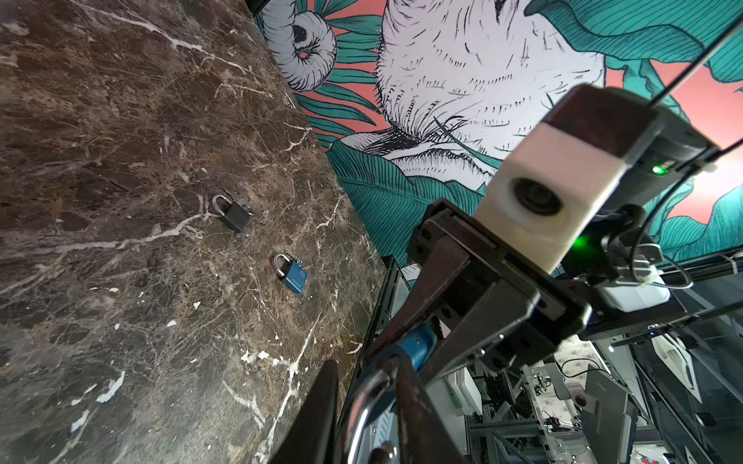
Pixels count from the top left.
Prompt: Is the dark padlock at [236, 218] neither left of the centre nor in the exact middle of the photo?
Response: No

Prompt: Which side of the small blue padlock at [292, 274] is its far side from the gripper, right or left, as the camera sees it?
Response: Left

